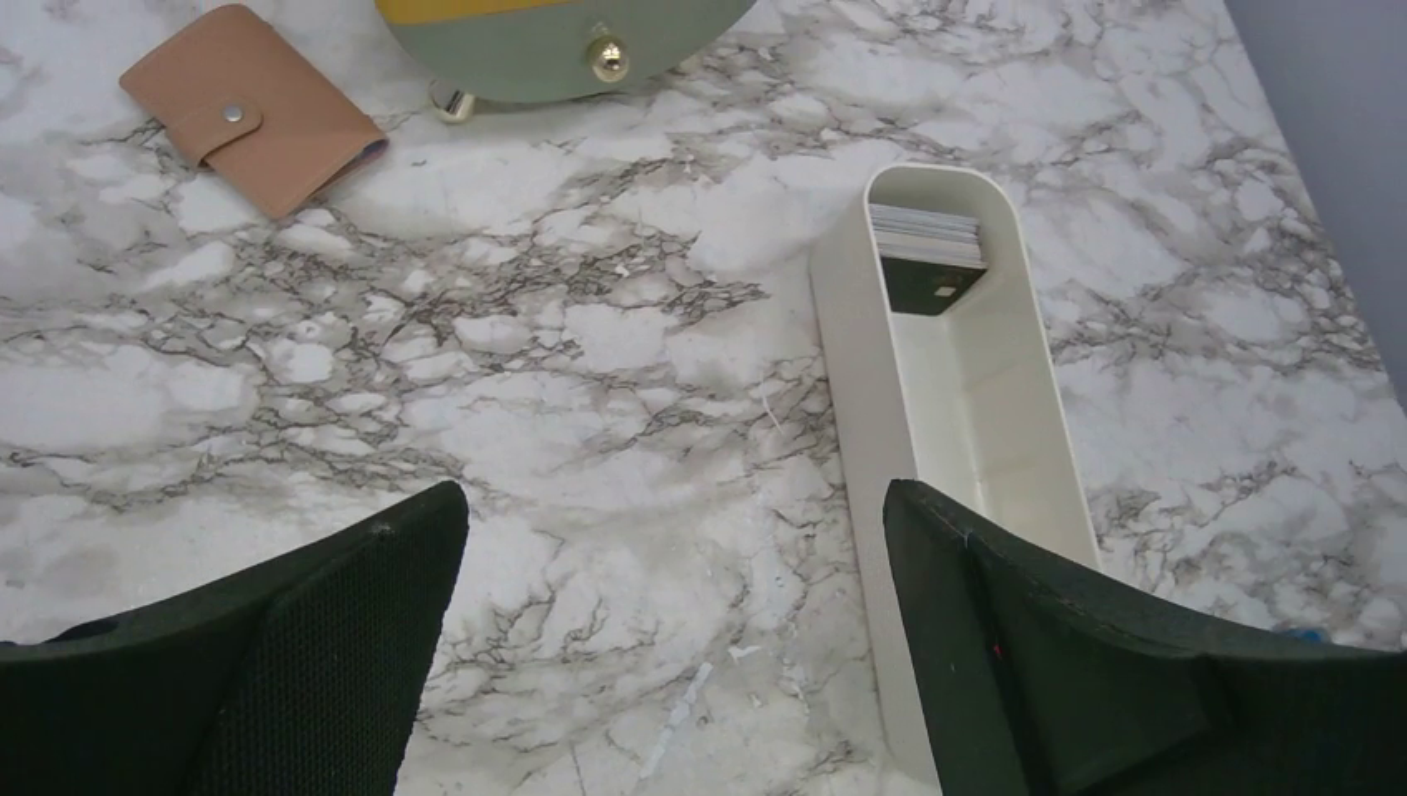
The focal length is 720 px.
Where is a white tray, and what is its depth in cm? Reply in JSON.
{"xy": [949, 415], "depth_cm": 45.8}
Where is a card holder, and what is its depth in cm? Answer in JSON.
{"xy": [256, 116], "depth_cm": 36.2}
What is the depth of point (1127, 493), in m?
0.486
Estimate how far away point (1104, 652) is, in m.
0.070
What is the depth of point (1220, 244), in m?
0.587
